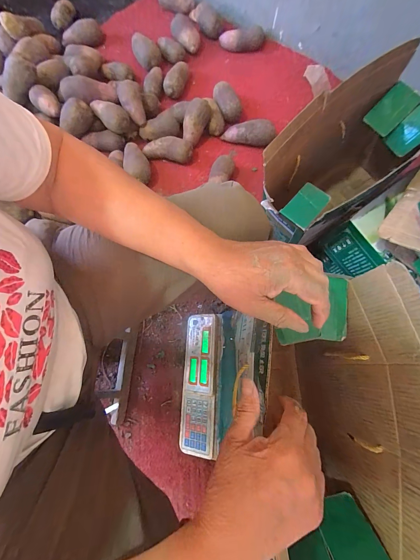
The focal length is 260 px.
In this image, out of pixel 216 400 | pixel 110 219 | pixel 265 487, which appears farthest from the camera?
pixel 216 400

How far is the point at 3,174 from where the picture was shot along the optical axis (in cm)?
22.0

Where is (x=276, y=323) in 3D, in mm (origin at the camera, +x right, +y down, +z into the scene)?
(60, 39, 232)

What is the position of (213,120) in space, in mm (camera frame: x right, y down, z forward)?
(12, -514, 825)

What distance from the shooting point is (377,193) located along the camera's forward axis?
0.519m

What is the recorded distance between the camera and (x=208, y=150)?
2.866ft

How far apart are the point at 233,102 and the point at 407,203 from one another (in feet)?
2.141

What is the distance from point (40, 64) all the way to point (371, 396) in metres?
1.168

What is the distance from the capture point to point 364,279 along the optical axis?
0.354 m

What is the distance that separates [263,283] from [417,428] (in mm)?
264

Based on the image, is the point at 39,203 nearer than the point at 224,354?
Yes

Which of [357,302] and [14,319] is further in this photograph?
[357,302]

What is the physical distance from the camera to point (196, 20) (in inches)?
37.79

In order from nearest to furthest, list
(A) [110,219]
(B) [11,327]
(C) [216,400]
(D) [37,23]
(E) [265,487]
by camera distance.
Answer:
(E) [265,487] → (B) [11,327] → (A) [110,219] → (C) [216,400] → (D) [37,23]

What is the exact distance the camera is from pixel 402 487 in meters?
0.302

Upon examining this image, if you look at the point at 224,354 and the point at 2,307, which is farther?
the point at 224,354

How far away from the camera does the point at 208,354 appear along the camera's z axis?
62.5 centimetres

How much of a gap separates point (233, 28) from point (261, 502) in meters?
1.307

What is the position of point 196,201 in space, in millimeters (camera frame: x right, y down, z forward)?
(-15, -90, 294)

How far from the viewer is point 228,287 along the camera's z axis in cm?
22.8

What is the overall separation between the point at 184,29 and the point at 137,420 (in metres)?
1.298

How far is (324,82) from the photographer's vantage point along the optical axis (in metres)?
0.446

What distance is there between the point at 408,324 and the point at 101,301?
0.386 meters
